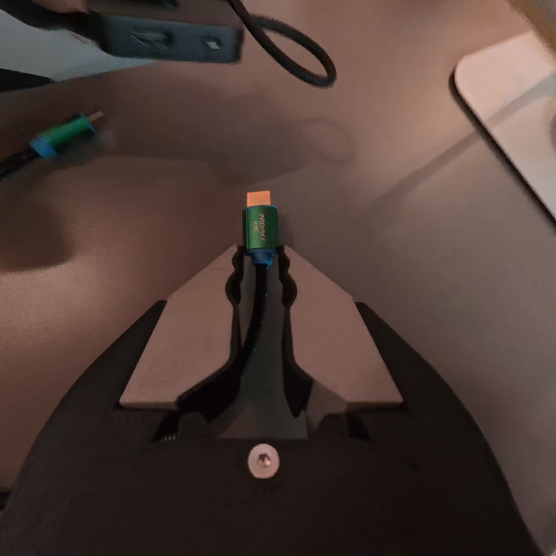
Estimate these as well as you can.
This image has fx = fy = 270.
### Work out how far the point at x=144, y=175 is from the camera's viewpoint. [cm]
16.5 centimetres

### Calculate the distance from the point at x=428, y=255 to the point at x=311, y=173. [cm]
9.5 centimetres

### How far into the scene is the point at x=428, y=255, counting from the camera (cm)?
18.8 centimetres

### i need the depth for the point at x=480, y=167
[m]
0.211 metres

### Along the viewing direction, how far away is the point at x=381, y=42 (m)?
0.222 metres

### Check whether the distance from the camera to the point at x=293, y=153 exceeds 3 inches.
yes

